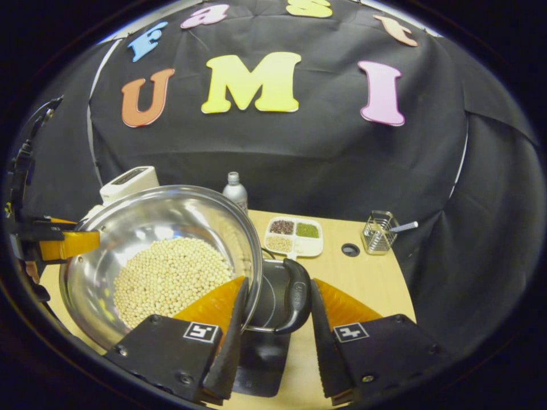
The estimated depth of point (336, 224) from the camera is 55.7 centimeters.
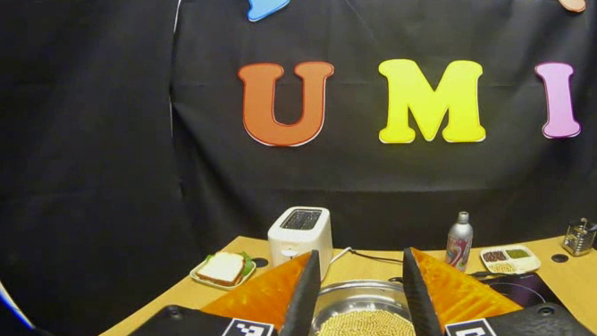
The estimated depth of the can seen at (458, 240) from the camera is 56.7 centimeters.
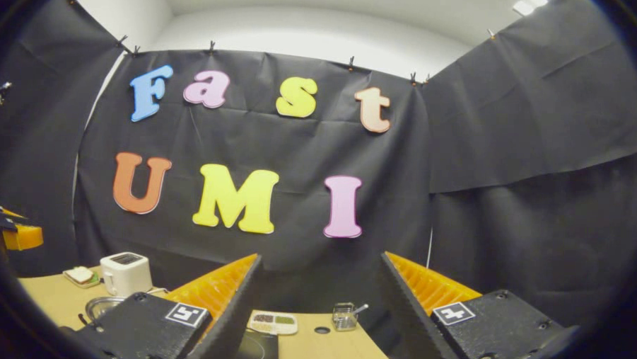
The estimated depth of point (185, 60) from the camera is 106.3 centimeters.
